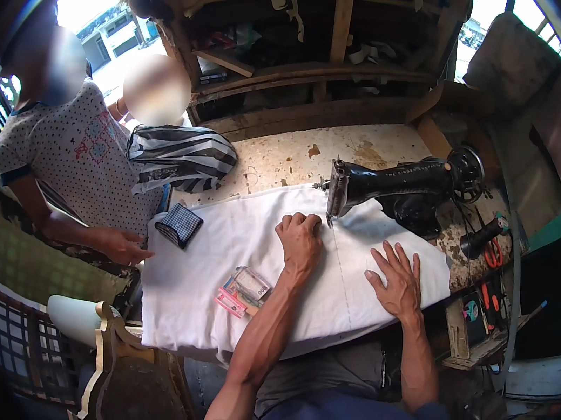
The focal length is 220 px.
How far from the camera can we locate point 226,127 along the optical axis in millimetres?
733

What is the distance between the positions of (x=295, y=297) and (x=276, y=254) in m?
0.119

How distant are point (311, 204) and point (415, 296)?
1.046ft

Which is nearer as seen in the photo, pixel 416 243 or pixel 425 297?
pixel 425 297

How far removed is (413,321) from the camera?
0.310 m

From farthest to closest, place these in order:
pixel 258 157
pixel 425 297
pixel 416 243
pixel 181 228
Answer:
1. pixel 258 157
2. pixel 181 228
3. pixel 416 243
4. pixel 425 297

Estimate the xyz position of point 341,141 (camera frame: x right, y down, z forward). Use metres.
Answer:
(0.184, -0.212, 0.617)

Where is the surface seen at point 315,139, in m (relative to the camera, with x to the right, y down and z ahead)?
(0.107, -0.218, 0.629)

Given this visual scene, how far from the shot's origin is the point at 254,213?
0.514 meters

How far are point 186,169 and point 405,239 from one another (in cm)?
54.8

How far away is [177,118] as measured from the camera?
1.735ft

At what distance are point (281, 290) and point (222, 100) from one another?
61.2 centimetres

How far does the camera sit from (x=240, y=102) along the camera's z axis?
0.695 metres

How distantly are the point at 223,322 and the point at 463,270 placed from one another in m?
0.581

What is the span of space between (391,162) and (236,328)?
594mm

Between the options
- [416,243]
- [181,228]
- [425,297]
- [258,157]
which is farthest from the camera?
[258,157]

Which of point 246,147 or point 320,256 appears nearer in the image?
point 320,256

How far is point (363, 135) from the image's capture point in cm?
62.6

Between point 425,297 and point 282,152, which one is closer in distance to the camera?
point 425,297

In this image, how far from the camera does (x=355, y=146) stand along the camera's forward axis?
23.74 inches

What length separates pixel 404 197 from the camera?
47.5cm

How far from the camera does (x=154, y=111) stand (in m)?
0.513

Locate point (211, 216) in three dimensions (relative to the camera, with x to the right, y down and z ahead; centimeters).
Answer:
(-17.8, 1.5, 53.1)
